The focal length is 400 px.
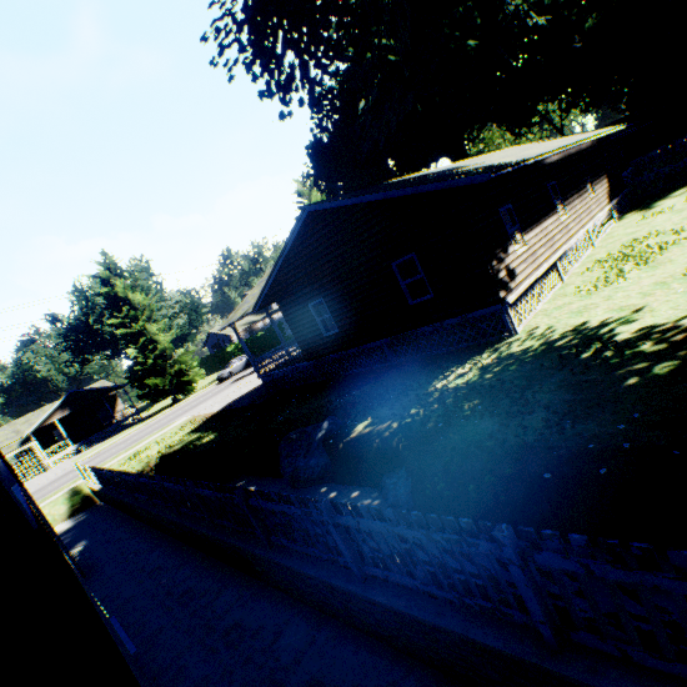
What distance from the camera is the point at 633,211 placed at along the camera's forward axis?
22.6 metres

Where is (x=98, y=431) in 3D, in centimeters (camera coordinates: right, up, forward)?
(-3050, -1102, 4939)

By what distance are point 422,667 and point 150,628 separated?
6.51 meters

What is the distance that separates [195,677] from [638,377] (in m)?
9.02

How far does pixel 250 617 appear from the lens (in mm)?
7224

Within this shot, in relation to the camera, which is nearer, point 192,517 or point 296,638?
point 296,638

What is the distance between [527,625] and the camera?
3.54m

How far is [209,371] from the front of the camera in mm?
73316

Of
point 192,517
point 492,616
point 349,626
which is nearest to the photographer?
point 492,616

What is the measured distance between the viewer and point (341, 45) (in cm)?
971

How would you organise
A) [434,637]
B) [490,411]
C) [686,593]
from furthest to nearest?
[490,411] → [434,637] → [686,593]

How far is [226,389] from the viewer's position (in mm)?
35208

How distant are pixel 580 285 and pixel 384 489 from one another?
1020 cm

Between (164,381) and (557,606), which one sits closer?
(557,606)

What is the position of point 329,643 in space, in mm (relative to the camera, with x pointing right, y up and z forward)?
(-215, -4514, 5864)

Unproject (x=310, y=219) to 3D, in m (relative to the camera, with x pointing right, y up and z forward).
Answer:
(-1.26, 4.70, 15.35)

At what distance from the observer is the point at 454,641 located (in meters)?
4.21

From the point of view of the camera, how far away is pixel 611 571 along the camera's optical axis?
2739 millimetres

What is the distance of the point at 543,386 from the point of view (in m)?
8.16

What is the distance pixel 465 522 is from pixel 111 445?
1569 inches

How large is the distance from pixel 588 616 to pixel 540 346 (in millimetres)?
8122

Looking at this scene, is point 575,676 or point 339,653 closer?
point 575,676

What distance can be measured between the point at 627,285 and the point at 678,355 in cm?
552
